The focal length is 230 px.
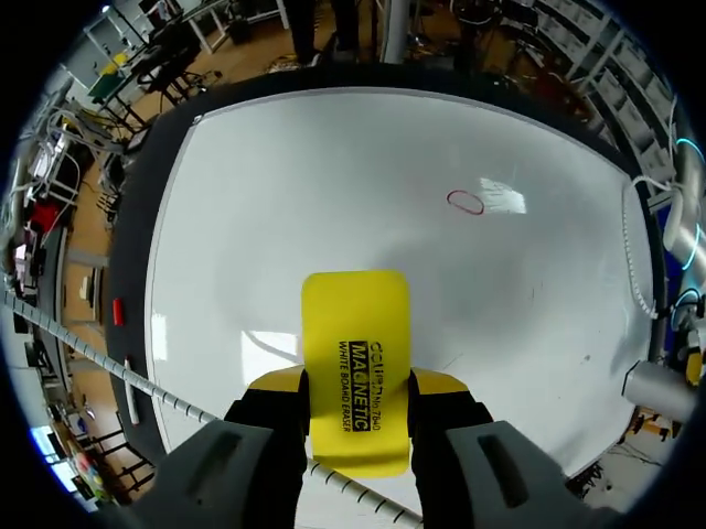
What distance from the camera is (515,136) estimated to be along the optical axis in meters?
0.210

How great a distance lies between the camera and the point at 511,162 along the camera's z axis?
20.5cm

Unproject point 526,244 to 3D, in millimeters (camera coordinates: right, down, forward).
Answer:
(171, -26, 192)

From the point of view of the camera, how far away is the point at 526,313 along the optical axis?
18.2 cm

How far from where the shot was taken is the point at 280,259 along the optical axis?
200 millimetres

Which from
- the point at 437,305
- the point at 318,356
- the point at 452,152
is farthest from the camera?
the point at 452,152

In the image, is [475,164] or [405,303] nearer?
[405,303]

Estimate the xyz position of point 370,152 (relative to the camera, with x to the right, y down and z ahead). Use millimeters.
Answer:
(11, -117, 212)

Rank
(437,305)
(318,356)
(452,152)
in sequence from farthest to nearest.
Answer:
(452,152), (437,305), (318,356)

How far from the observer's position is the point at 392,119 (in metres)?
0.217

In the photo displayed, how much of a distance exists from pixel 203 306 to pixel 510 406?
32.9cm

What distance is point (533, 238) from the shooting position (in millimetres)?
192

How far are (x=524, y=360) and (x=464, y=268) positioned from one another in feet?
0.385

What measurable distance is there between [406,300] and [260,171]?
0.208 meters

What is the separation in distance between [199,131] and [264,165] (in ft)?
0.535

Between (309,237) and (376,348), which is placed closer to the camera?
(376,348)

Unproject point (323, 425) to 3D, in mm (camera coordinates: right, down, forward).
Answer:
(-16, 69, 86)

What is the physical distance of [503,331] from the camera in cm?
18.2

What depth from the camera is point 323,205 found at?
205mm

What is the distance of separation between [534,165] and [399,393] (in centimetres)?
29.2

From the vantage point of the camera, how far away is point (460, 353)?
0.595 ft

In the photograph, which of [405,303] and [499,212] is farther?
[499,212]

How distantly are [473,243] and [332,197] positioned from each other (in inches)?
5.38
